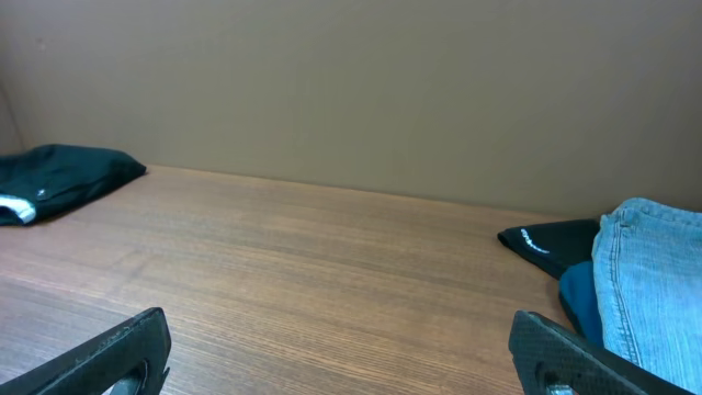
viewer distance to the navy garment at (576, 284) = 14.7 in.
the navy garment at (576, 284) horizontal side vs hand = Right.
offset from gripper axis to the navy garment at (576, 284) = 9.5 in to the right; 6.6 in down.
